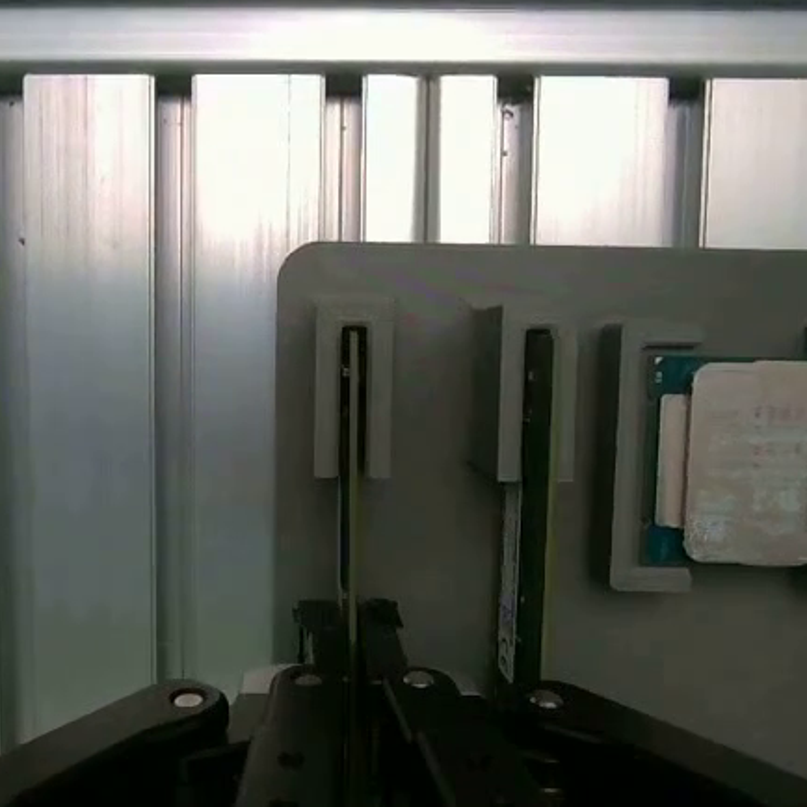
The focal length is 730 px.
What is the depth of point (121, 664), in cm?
17.1
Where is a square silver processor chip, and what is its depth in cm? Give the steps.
Location: (780, 432)
Opposite edges: (775, 563), (783, 361)
Size in the image = √((783 − 775)² + (563 − 361)²) = 202 px
Real size ≈ 4.1 cm
Distance from the camera = focal length × real size / size in the image = 730 × 4.1 / 202 = 14.8 cm
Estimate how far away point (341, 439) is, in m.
0.141
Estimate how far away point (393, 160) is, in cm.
16.4
